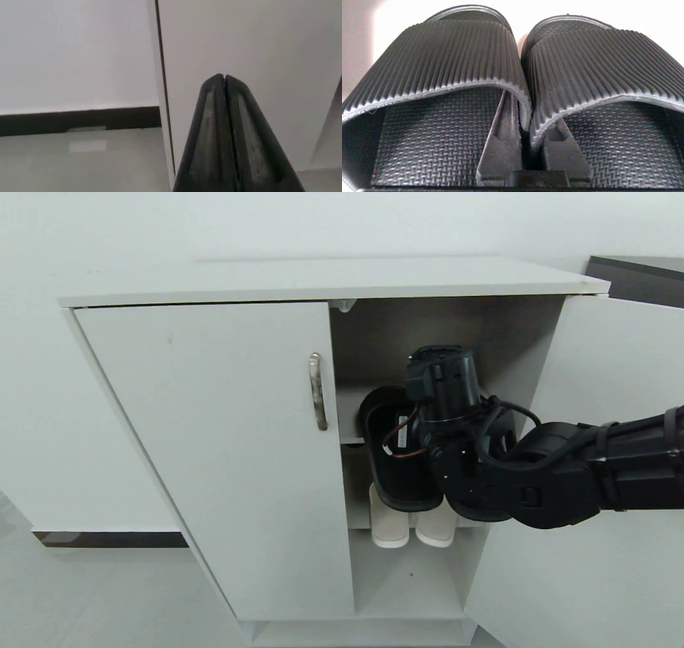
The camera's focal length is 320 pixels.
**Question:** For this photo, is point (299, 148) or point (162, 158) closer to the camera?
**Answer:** Point (299, 148).

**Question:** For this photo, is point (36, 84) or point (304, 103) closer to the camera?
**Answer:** Point (304, 103).

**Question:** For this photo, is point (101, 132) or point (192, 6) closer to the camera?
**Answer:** Point (192, 6).

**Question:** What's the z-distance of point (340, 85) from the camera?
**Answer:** 33.0 inches.

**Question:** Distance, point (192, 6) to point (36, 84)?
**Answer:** 23.5 inches.

